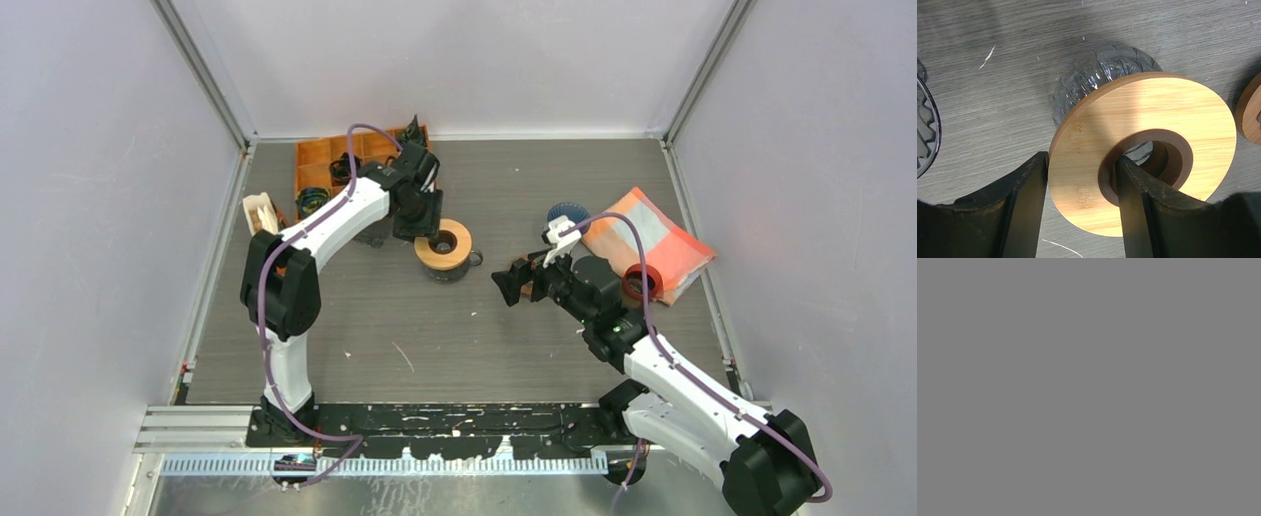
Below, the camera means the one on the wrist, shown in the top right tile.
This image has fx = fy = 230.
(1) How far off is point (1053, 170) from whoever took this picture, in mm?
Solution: roughly 132 mm
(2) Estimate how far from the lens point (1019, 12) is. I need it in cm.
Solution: roughly 18.2 cm
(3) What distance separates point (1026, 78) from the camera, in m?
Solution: roughly 0.209 m
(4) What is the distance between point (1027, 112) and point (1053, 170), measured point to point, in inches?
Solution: roughly 4.2 in
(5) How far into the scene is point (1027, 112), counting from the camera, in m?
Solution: roughly 0.224 m
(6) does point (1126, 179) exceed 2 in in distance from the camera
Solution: yes
